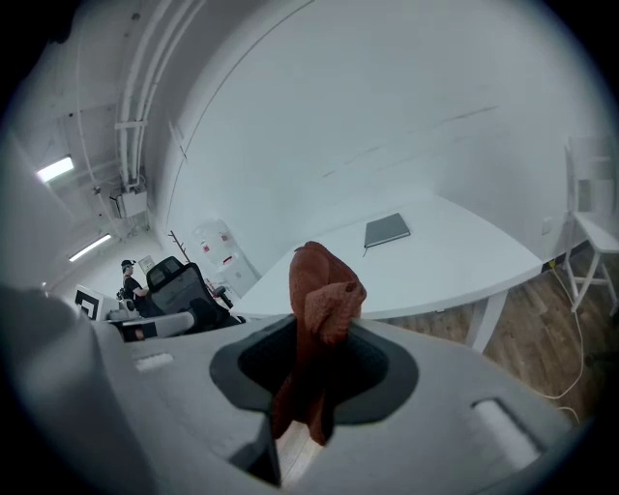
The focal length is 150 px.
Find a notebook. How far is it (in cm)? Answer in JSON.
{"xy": [388, 229], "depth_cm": 49.4}
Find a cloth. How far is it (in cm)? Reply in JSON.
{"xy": [327, 294], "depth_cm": 9.1}
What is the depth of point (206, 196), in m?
1.342
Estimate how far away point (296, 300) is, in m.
0.104
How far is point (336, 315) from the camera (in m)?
0.084
